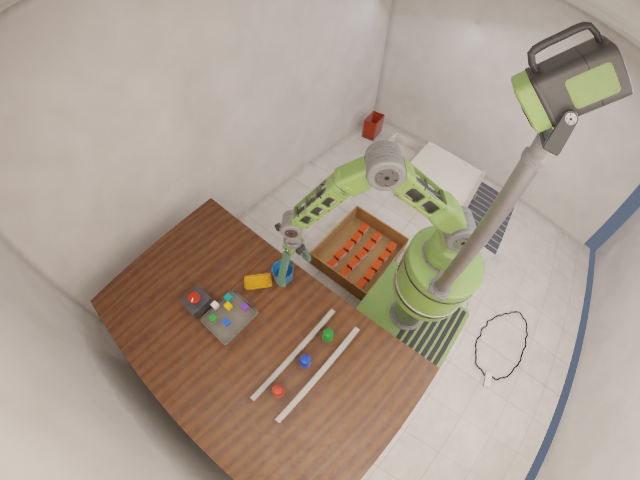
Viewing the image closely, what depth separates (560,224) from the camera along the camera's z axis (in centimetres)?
271.5

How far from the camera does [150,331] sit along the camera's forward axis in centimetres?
126.8

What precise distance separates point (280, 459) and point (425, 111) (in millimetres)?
3399

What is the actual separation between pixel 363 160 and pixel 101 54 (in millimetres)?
1279

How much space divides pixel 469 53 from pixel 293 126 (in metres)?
1.85

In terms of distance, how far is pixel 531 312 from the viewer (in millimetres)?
2190

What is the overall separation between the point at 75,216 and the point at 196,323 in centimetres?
92.0

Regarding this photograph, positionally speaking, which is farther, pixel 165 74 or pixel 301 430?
pixel 165 74

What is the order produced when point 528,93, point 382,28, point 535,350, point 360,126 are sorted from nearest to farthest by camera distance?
point 528,93 → point 535,350 → point 382,28 → point 360,126

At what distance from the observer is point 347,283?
2192mm

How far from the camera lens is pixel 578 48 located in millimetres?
337

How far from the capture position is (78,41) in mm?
826

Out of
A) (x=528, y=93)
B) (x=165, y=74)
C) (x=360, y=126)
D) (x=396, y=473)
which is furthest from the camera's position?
(x=360, y=126)

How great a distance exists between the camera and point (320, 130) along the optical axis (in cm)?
288.9

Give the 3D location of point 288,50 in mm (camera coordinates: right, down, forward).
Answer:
(-225, -1354, 1899)

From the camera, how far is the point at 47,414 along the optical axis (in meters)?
0.53

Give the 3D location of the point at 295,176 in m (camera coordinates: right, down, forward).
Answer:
(-0.239, -0.619, 2.944)

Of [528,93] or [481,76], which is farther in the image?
[481,76]

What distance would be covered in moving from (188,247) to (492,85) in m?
2.94

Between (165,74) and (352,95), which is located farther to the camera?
(352,95)

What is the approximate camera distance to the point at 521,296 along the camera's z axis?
227.9cm

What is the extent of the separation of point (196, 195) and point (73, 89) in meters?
1.19

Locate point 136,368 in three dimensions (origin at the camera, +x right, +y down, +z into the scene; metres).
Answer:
(-0.849, 0.594, 1.158)
